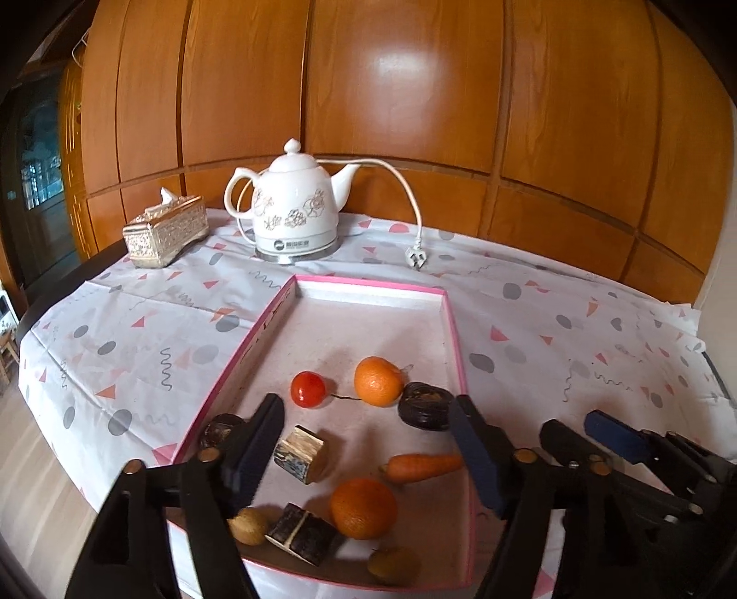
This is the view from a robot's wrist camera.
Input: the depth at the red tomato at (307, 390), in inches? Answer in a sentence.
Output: The red tomato at (307, 390) sits 8.1in from the camera.
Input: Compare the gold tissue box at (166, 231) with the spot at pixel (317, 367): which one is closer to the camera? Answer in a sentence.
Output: Of the spot at pixel (317, 367) and the gold tissue box at (166, 231), the one nearer the lens is the spot at pixel (317, 367).
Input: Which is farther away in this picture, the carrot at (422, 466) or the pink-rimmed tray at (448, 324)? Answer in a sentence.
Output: Of the carrot at (422, 466) and the pink-rimmed tray at (448, 324), the more remote from the camera is the pink-rimmed tray.
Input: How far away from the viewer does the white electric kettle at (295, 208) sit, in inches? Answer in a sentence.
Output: The white electric kettle at (295, 208) sits 15.3in from the camera.
